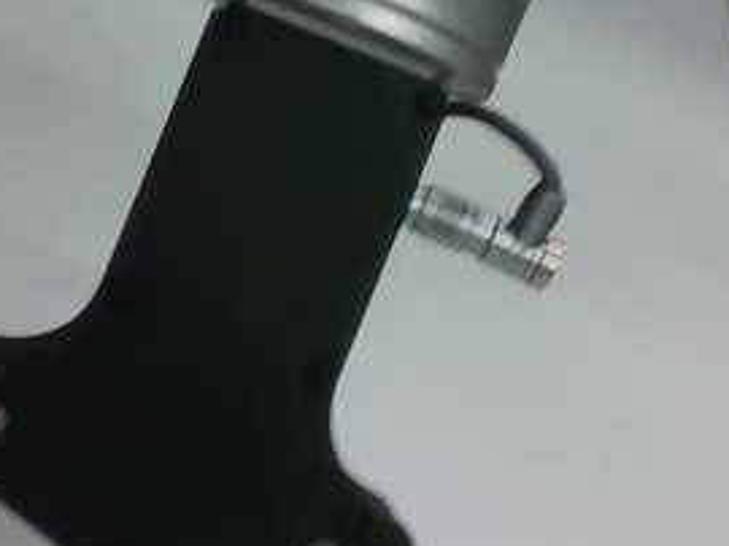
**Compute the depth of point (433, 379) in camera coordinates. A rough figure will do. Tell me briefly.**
In this image, the depth of point (433, 379) is roughly 19 in.

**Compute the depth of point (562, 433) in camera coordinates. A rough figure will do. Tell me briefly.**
In this image, the depth of point (562, 433) is roughly 19 in.

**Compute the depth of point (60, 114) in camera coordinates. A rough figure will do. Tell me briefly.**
In this image, the depth of point (60, 114) is roughly 19 in.

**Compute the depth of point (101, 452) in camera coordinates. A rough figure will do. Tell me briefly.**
In this image, the depth of point (101, 452) is roughly 10 in.

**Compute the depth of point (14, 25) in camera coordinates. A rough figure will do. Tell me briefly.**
In this image, the depth of point (14, 25) is roughly 20 in.

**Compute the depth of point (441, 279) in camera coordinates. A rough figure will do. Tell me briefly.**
In this image, the depth of point (441, 279) is roughly 20 in.

